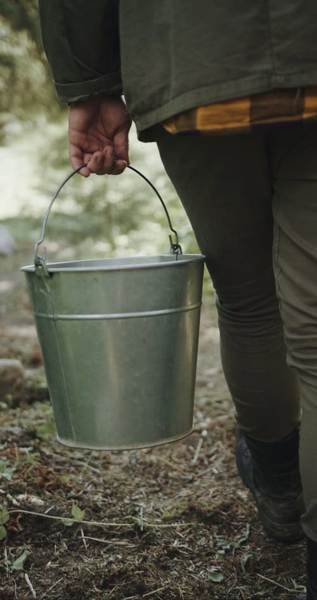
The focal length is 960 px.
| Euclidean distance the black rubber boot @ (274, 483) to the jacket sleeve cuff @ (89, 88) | 0.76 meters |
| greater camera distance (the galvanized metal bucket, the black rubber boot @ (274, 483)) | The black rubber boot |
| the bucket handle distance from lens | 1.44 meters |
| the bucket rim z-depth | 1.74 meters |
